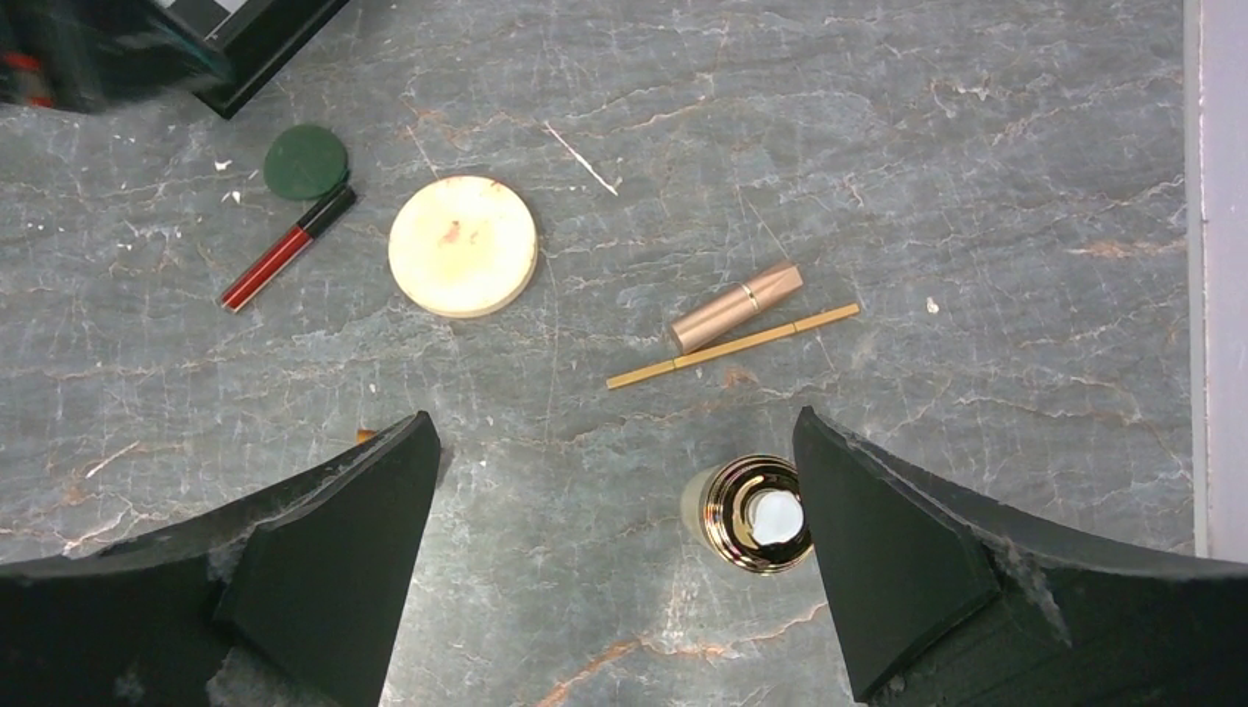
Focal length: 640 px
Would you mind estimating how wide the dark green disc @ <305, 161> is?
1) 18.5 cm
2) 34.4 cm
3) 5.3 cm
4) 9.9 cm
3) 5.3 cm
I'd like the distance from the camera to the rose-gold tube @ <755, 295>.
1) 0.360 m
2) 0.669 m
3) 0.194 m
1) 0.360 m
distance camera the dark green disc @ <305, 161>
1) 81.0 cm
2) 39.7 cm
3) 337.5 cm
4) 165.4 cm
2) 39.7 cm
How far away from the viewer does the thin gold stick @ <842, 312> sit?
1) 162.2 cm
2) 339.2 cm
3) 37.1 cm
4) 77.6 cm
3) 37.1 cm
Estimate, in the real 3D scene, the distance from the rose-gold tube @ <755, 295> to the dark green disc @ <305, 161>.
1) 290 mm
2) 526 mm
1) 290 mm
